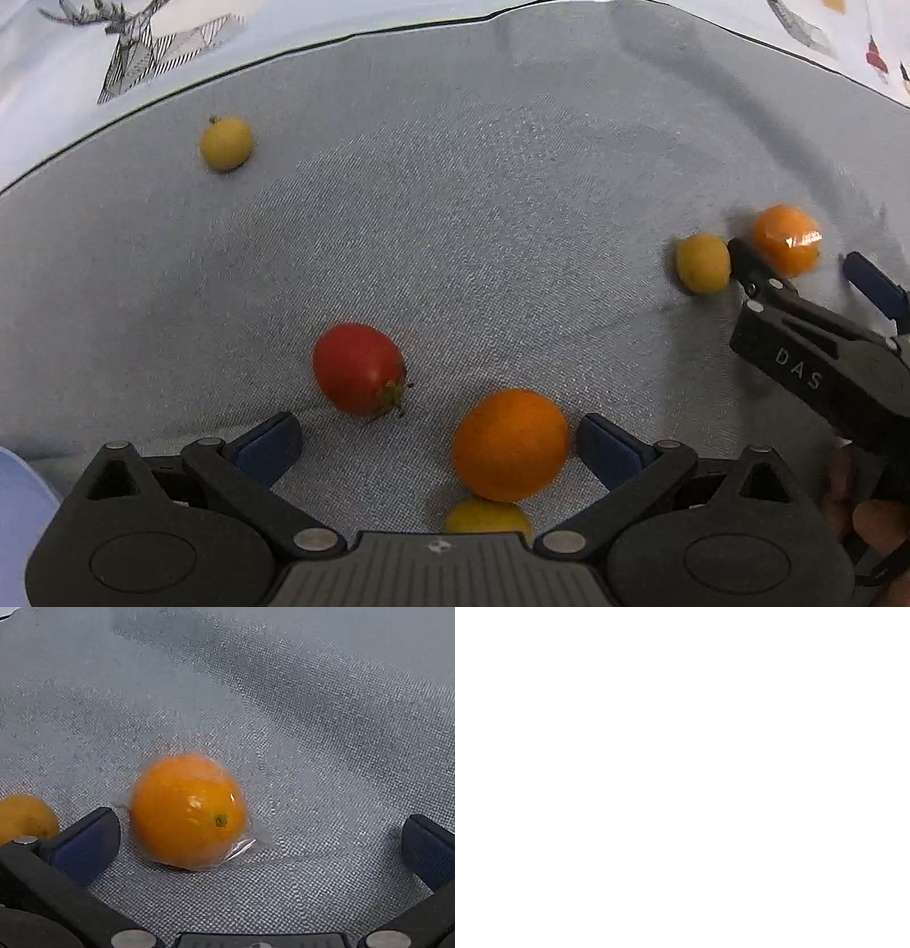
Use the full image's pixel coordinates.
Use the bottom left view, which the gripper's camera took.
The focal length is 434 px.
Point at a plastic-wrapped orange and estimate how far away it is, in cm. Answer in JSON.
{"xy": [187, 811], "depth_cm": 12.1}
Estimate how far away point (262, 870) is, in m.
0.13
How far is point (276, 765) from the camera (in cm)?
16.2
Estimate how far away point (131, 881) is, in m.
0.12
